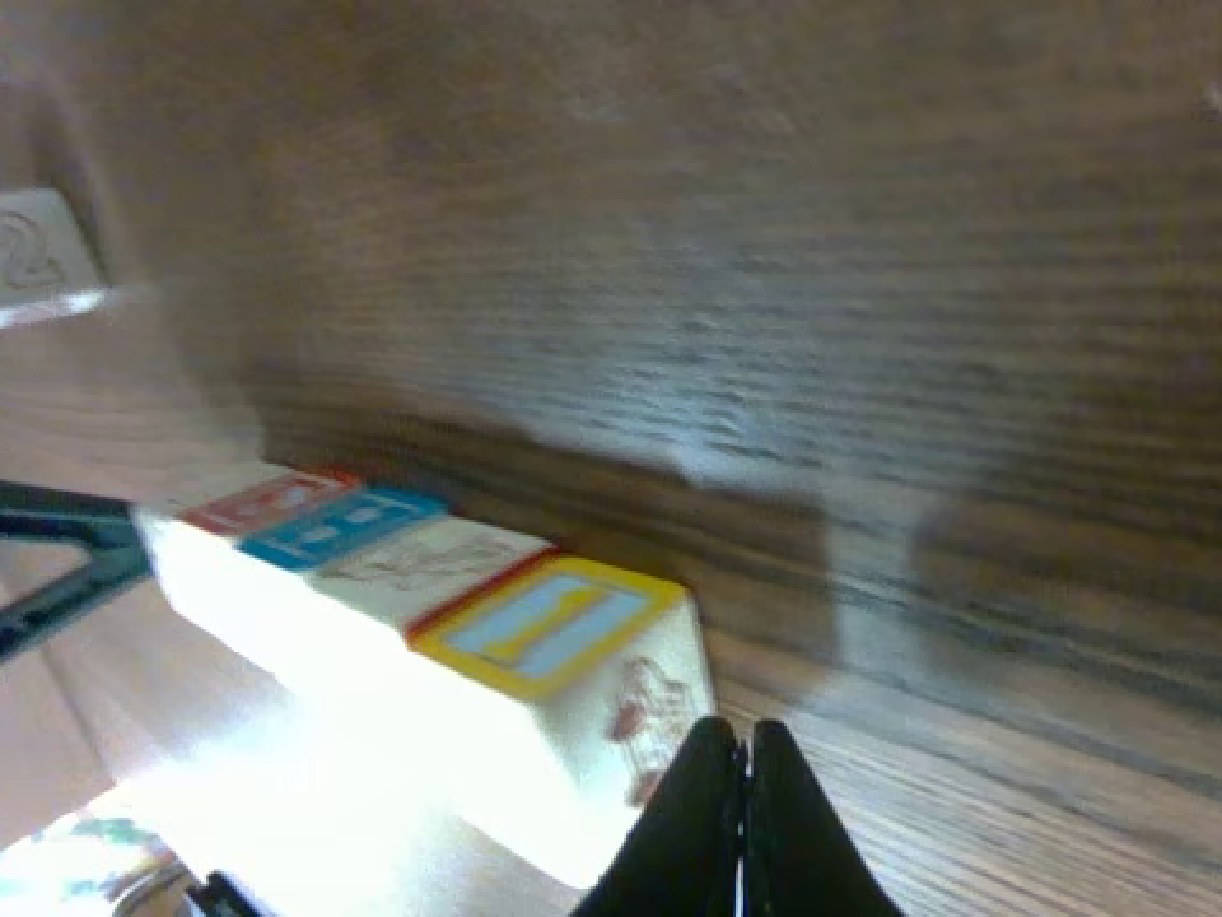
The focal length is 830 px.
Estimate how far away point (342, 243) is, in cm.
14.6
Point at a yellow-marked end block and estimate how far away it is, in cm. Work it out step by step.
Location: (525, 638)
Edge pixels: (459, 672), (651, 576)
Span in the image = √((651 − 459)² + (672 − 576)²) = 215 px
Physical span ≈ 3.0 cm
Distance from the camera = focal length × physical span ÷ span in the image = 830 × 3.0 ÷ 215 = 11.6 cm
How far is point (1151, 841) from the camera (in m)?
0.086
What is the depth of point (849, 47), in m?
0.076
